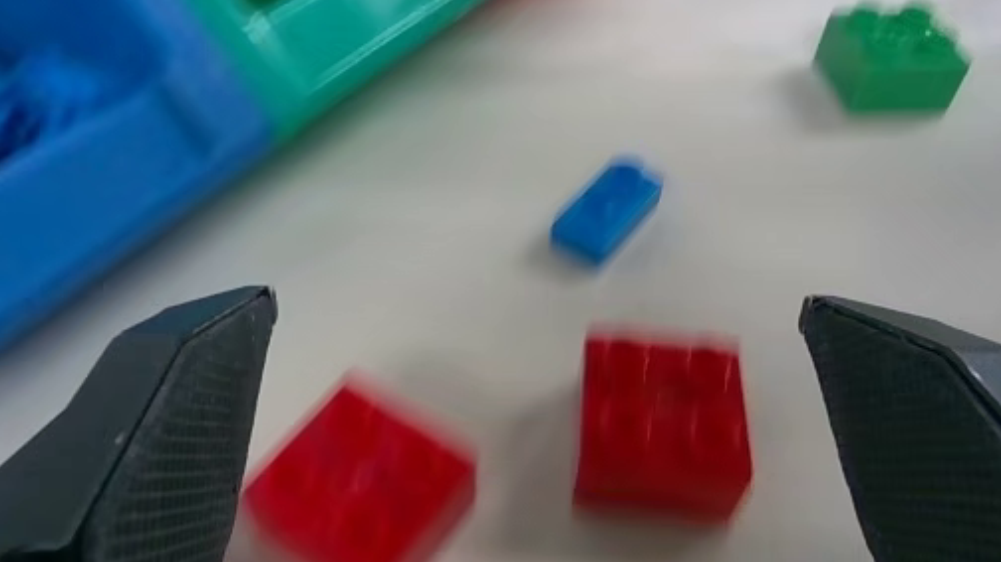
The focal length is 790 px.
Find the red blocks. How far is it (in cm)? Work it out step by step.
Position in the image: (666, 420)
Endpoints: (660, 516), (672, 340)
Apparent span = √((672 − 660)² + (516 − 340)²) = 176 px
Real span ≈ 3.5 cm
Distance from the camera = focal length × real span ÷ apparent span = 790 × 3.5 ÷ 176 = 15.7 cm
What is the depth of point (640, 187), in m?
0.210
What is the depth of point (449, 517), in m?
0.139
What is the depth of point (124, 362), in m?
0.074
